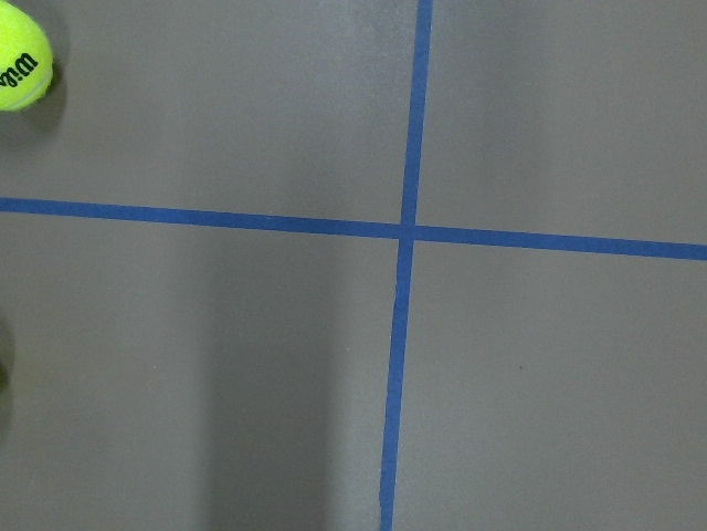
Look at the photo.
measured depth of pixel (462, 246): 34 cm
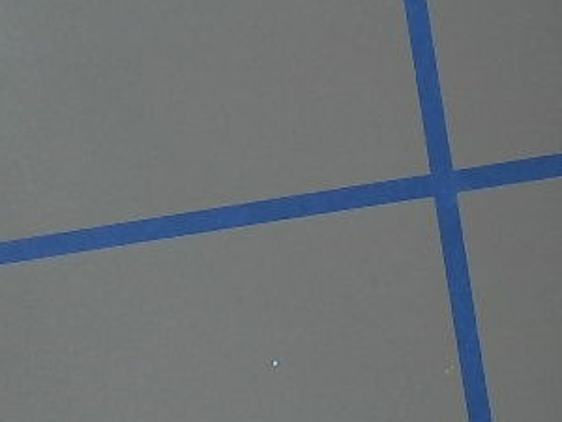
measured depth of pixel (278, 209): 40 cm
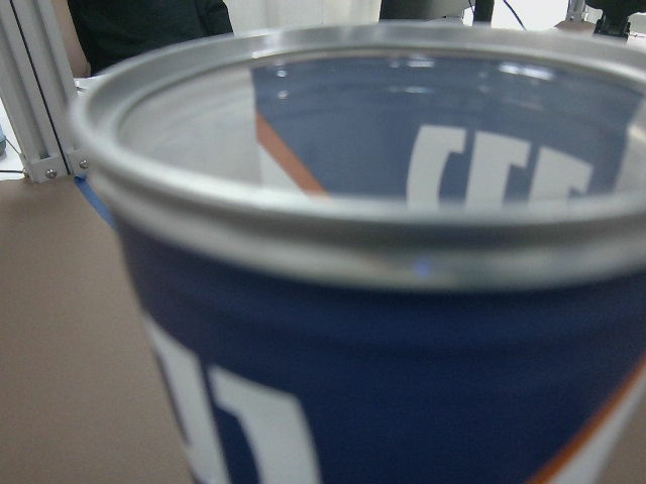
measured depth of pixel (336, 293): 10 cm
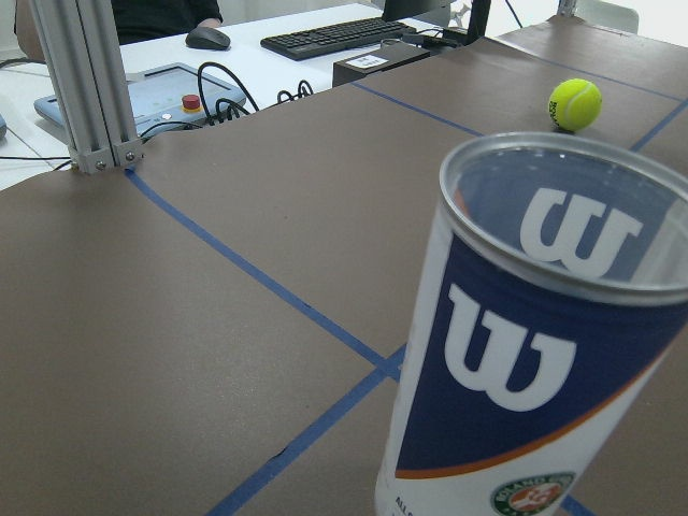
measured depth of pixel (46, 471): 28 cm
